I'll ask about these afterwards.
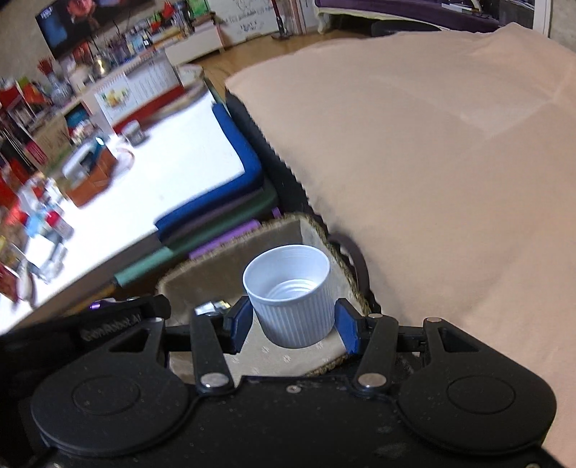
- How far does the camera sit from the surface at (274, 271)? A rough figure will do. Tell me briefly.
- Somewhere near 14 centimeters.
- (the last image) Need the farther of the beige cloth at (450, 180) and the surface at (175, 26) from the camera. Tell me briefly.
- The surface at (175, 26), by depth.
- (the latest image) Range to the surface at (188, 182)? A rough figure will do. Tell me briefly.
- Approximately 46 centimeters.
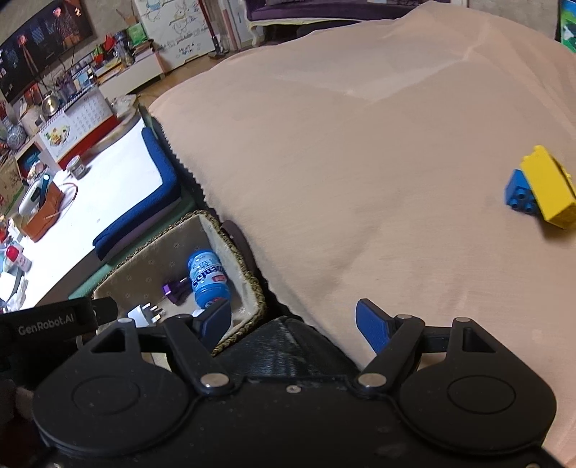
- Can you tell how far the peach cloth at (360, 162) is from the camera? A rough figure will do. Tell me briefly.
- Its depth is about 25 centimeters.
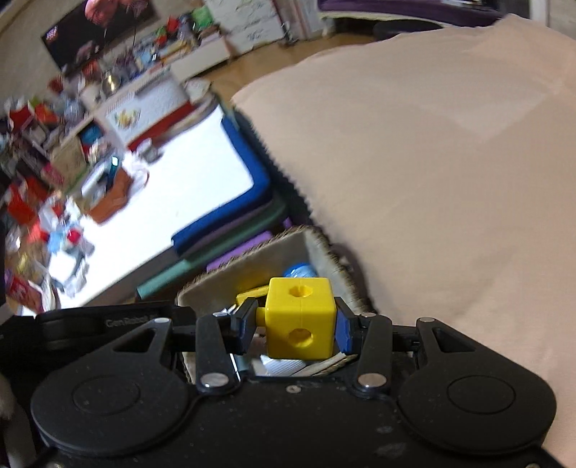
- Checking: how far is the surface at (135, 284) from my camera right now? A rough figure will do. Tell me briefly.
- 47 centimeters from the camera.
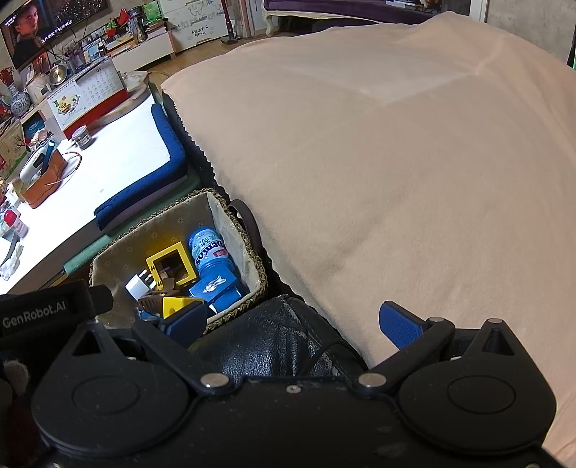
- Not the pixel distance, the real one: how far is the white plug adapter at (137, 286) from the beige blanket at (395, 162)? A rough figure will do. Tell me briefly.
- 37 centimeters
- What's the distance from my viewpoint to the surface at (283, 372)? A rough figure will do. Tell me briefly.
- It's roughly 18 centimeters from the lens.
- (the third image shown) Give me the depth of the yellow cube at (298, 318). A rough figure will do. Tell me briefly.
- Looks like 11 centimeters.
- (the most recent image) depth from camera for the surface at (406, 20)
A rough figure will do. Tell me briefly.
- 99 centimeters or so.
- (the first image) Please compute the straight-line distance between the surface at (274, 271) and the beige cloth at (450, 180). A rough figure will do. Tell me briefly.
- 21 centimeters
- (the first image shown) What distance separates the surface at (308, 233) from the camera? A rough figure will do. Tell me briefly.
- The surface at (308, 233) sits about 32 centimeters away.
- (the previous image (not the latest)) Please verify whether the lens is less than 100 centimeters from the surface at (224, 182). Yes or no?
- Yes
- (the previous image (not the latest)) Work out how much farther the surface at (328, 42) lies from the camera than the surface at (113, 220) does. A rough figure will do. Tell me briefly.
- I'd say 121 centimeters.
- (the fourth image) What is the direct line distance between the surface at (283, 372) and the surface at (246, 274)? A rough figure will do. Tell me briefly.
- approx 14 centimeters
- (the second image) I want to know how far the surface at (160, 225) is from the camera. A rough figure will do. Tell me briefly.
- Roughly 45 centimeters from the viewpoint.
